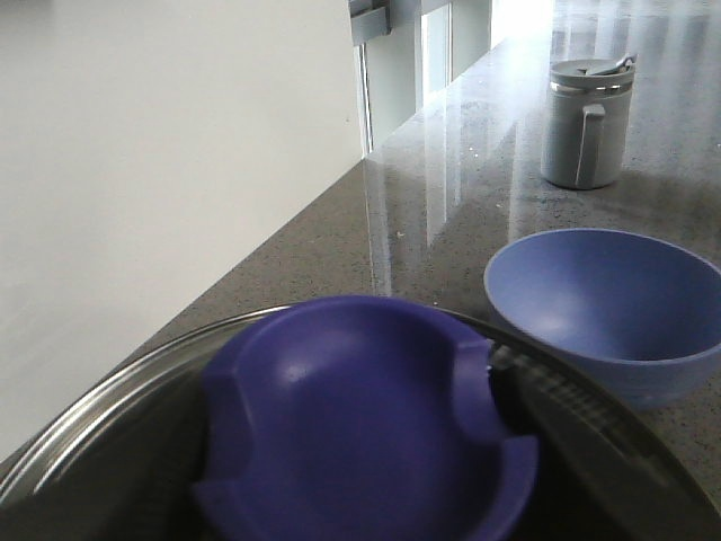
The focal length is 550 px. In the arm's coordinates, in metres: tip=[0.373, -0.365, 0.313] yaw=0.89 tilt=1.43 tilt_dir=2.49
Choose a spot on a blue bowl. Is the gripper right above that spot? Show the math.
Blue bowl: pixel (608, 293)
Where the gripper would land: (359, 405)
Gap right in the image ≈ 0.171 m
Gap up in the image ≈ 0.271 m
Image right, in the arm's axes = (cos(yaw), sin(yaw)) = (cos(0.89), sin(0.89)) = (0.629, 0.777)
Image up, in the arm's axes = (-sin(yaw), cos(yaw)) = (-0.777, 0.629)
Move = gap right × image right + gap up × image up = 0.171 × (0.629, 0.777) + 0.271 × (-0.777, 0.629) = (-0.103, 0.303) m
Target = tip + move = (0.373, -0.365) + (-0.103, 0.303) = (0.270, -0.062) m
Length of the move = √((-0.103)² + 0.303²) = 0.320 m
Lined up (within 0.02 m)? 0.320 ≥ 0.02, so no
